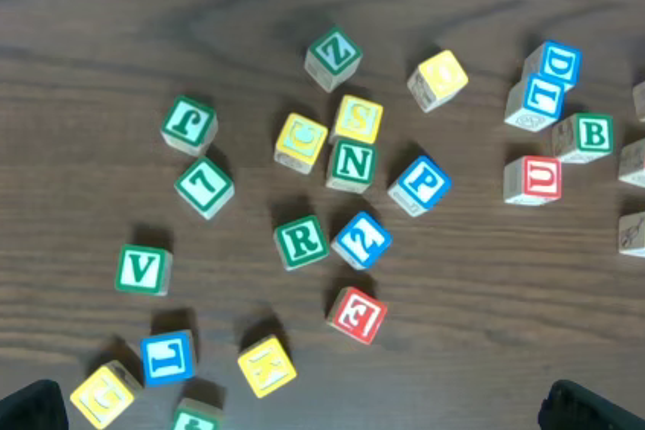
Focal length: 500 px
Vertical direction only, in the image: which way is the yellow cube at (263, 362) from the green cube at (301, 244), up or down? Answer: down
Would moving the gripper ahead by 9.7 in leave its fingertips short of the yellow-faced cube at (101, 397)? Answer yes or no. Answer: no
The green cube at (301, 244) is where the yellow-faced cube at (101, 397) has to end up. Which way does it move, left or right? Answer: right
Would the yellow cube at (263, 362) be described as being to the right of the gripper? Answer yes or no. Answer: no
